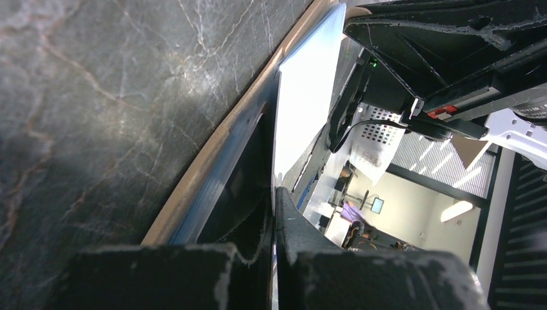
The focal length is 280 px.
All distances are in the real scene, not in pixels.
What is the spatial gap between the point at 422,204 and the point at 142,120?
15.276 feet

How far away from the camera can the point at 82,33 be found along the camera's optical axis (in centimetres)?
4.5

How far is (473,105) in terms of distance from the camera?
7.12 inches

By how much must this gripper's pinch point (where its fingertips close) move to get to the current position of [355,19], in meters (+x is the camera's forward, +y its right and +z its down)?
(0.036, 0.054, -0.110)

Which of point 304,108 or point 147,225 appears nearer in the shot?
point 147,225

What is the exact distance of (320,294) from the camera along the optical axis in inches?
1.19

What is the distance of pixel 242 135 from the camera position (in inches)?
4.00

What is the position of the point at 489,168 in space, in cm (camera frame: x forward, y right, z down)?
(411.4, 315.8, 18.3)

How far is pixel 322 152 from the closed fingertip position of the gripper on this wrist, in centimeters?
19.0

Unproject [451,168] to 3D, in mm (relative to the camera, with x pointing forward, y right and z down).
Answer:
(4232, 2647, 198)

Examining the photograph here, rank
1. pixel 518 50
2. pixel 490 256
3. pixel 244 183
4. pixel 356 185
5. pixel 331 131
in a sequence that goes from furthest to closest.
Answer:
pixel 356 185 → pixel 490 256 → pixel 331 131 → pixel 518 50 → pixel 244 183

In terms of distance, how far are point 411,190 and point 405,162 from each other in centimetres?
46.2

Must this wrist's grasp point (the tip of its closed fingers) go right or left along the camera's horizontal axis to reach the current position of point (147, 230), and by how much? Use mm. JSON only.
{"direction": "left", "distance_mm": 36}

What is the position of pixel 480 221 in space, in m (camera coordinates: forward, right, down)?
(3.835, 2.809, 0.906)

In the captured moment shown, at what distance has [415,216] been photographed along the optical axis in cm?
404.6

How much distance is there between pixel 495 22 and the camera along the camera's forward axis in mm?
143

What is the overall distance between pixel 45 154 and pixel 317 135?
0.797 feet

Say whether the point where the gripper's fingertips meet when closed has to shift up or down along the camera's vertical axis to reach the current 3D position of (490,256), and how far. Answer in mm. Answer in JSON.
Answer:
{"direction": "down", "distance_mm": 1258}

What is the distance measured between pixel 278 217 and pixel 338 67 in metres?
0.18

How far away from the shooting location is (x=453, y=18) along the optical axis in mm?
156

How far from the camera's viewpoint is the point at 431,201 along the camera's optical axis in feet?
13.46

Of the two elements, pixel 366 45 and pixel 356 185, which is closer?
pixel 366 45

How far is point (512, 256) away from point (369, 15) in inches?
171.40

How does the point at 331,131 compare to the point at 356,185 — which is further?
the point at 356,185

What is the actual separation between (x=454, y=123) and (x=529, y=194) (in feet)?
14.23

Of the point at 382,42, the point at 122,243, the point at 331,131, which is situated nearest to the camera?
the point at 122,243

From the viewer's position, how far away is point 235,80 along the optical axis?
9.4 centimetres
